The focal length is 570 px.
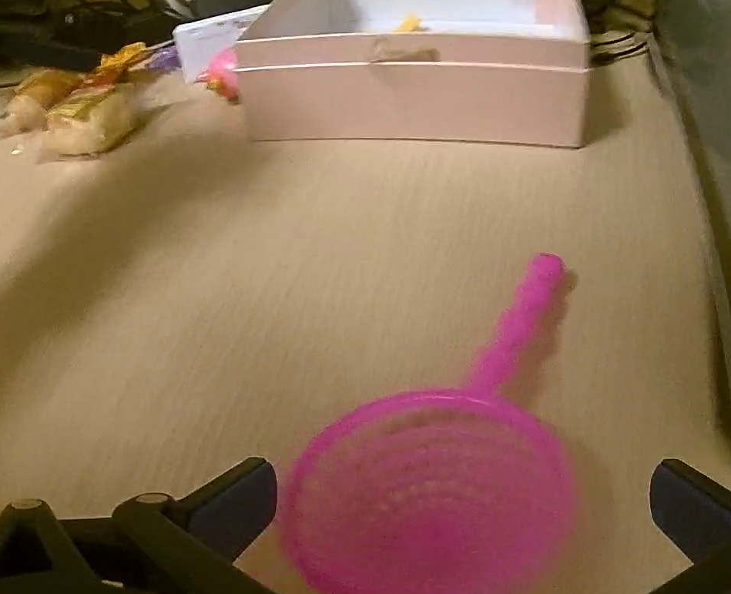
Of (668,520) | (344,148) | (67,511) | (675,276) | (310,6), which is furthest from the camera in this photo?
(310,6)

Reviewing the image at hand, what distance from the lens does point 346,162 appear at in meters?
0.318

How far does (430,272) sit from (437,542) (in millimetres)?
121

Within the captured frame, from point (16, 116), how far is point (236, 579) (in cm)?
50.3

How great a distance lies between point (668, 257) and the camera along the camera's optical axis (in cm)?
24.2

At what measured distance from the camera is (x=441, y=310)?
9.32 inches

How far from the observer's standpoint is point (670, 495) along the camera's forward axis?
0.105 m

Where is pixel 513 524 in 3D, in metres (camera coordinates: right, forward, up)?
(0.045, 0.168, -0.071)

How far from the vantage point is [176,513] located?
0.090 meters

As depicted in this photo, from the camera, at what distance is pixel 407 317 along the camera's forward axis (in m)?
0.236

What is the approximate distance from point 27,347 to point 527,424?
9.39 inches

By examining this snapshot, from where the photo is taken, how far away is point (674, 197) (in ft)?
0.887

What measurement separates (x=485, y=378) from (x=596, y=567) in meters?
0.080

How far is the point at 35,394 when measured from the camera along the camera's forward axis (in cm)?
23.5

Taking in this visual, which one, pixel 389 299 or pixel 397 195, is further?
pixel 397 195

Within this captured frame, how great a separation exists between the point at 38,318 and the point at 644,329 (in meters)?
0.291

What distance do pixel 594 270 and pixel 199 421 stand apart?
0.582 ft

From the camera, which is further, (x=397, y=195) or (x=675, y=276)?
(x=397, y=195)

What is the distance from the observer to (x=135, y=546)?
0.076 m

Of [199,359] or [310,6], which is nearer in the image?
[199,359]

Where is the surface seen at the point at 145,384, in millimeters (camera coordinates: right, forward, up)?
(-94, 231, -35)

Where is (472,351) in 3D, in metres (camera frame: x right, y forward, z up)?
(0.041, 0.221, -0.021)

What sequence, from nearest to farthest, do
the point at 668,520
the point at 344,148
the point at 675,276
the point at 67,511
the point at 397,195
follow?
the point at 668,520, the point at 67,511, the point at 675,276, the point at 397,195, the point at 344,148
